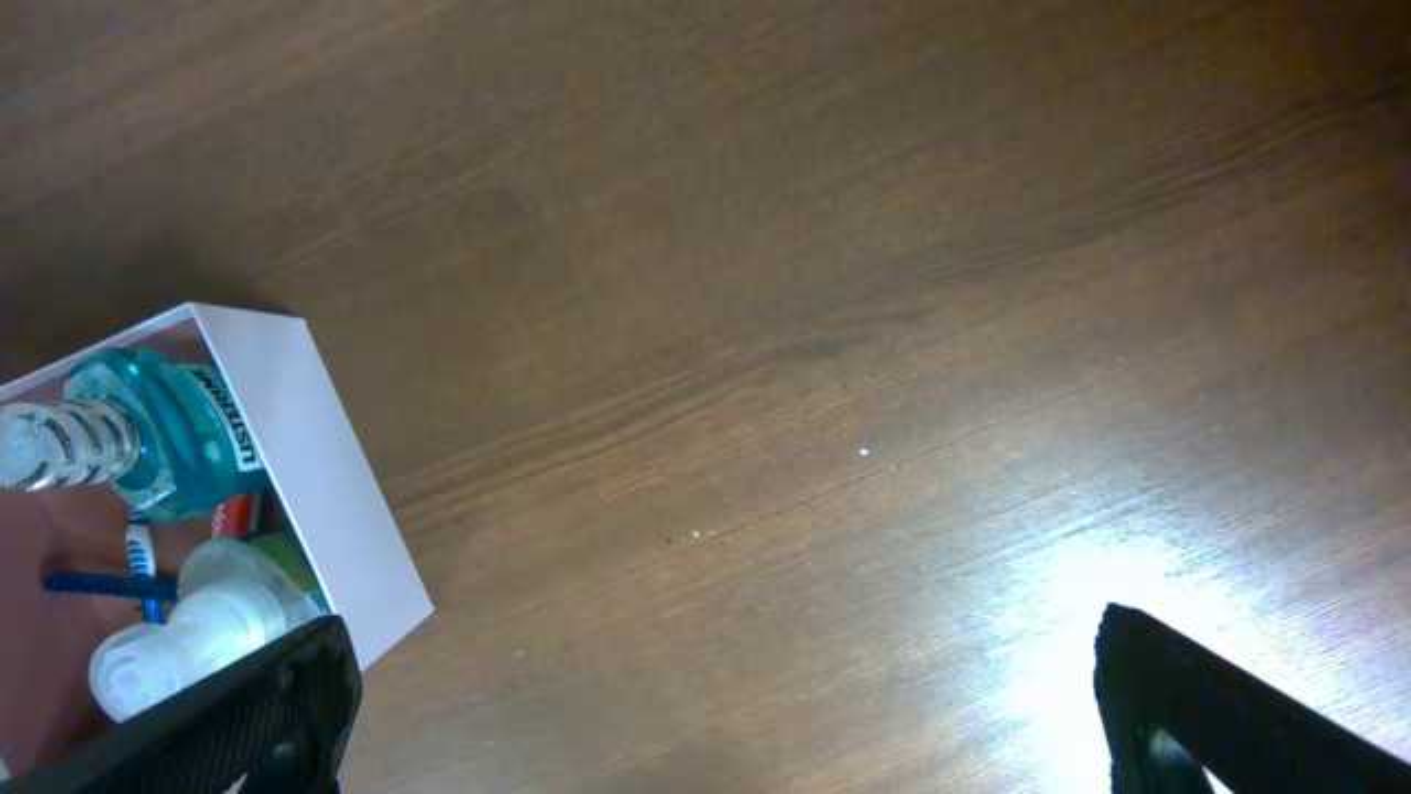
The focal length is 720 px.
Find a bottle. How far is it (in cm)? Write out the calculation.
Location: (144, 433)
Edge pixels: (123, 499), (153, 352)
Apparent size = √((153 - 123)² + (499 - 352)²) = 150 px
True size ≈ 6.3 cm
Depth = focal length × true size / apparent size = 720 × 6.3 / 150 = 30.2 cm
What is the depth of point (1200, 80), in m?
0.41
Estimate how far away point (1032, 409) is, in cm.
41.5
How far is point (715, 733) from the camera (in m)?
0.42
